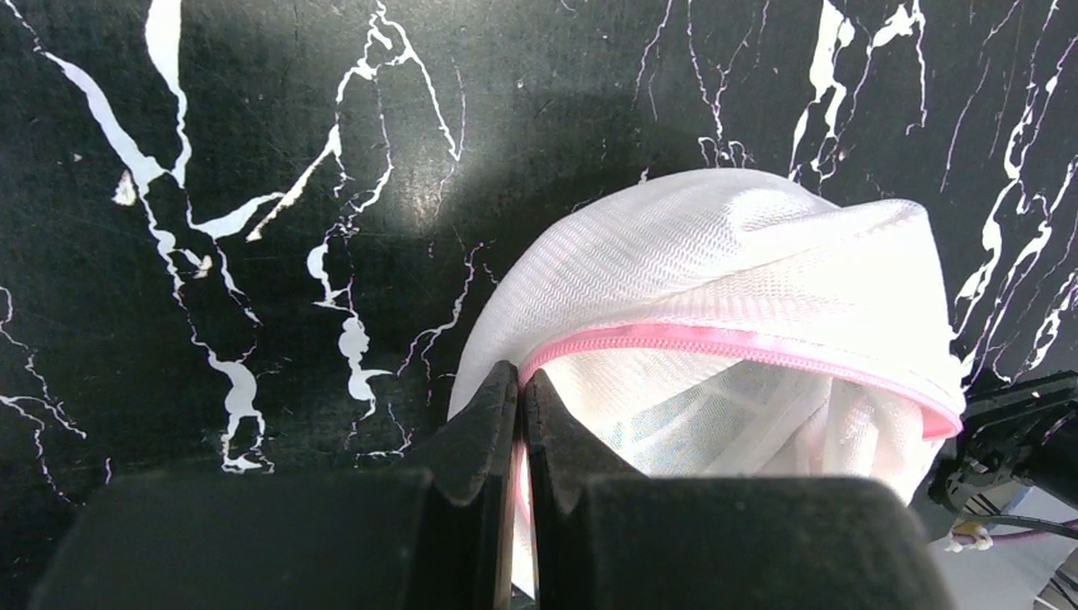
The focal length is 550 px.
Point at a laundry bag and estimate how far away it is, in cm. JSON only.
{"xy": [720, 305], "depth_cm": 11.3}
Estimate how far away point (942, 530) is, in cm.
40.7
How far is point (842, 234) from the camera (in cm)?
12.3
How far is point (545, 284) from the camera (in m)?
0.130
